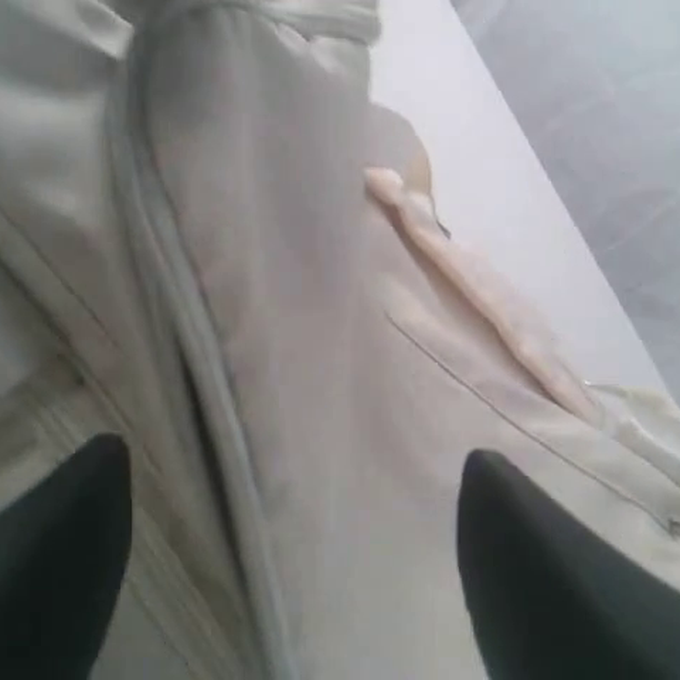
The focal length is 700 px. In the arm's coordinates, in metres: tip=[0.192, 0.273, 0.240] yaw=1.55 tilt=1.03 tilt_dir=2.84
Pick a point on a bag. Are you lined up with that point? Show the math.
Bag: at (152, 227)
Where the gripper would land if it went straight down: (132, 615)
Error right in the picture ≈ -0.026 m, after correcting for the viewing angle (in raw pixels, the point is right of the landing spot)
Error up in the picture ≈ 0.083 m
Picture right, in the arm's axes = (cos(yaw), sin(yaw)) = (cos(1.55), sin(1.55)) = (0.021, 1.000)
Picture up, in the arm's axes = (-sin(yaw), cos(yaw)) = (-1.000, 0.021)
Move = error right * picture right + error up * picture up = -0.026 * (0.021, 1.000) + 0.083 * (-1.000, 0.021) = (-0.084, -0.024) m
Goal = tip + move = (0.192, 0.273) + (-0.084, -0.024) = (0.108, 0.249) m
Distance to move = sqrt((-0.084)^2 + (-0.024)^2) = 0.087 m
Lined up (within 0.02 m)? 0.087 >= 0.02, so no
